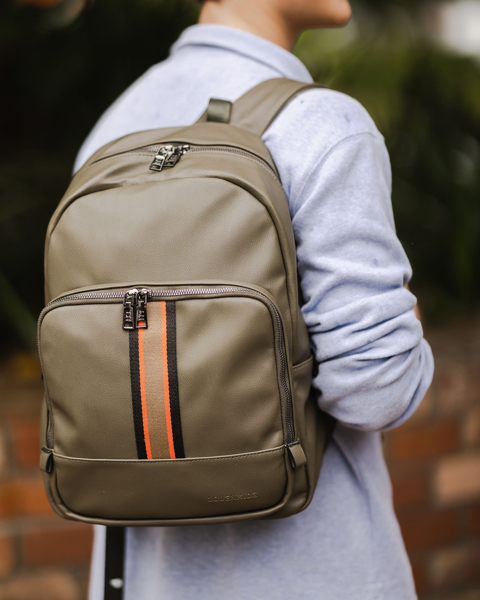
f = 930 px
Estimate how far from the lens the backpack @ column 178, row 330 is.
92.8 centimeters
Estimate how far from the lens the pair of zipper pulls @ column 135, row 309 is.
92.4 centimeters
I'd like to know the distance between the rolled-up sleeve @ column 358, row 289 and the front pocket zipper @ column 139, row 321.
22.7 centimeters
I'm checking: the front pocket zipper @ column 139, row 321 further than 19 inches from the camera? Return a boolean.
true
